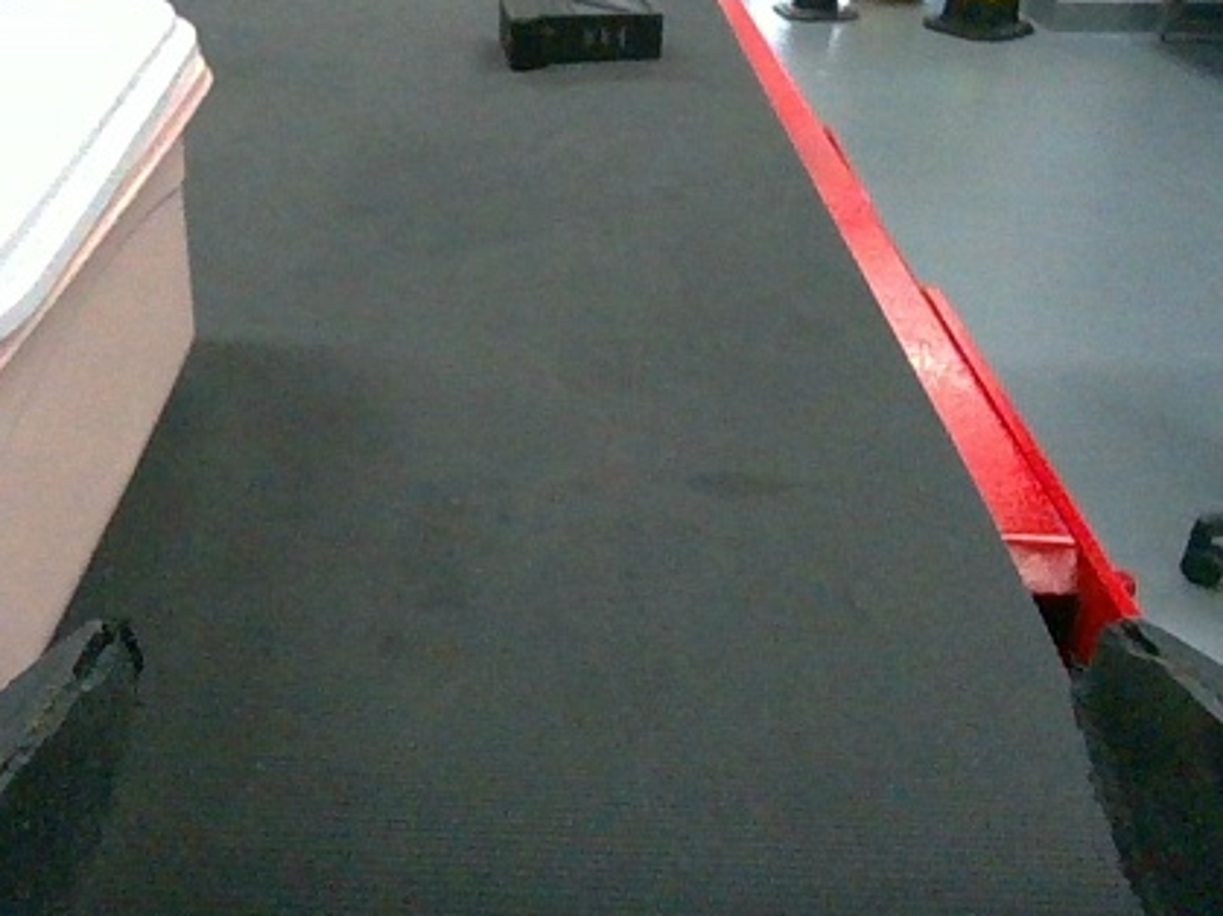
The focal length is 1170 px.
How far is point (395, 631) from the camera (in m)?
0.411
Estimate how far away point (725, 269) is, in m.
0.665
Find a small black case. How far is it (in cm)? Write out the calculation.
Location: (585, 33)
Edge pixels: (500, 33), (661, 33)
Apparent size = 661 - 500 = 161 px
Actual size ≈ 14.2 cm
Depth = focal length · actual size / apparent size = 1170 · 14.2 / 161 = 103.2 cm
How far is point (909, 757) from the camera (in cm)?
36.6
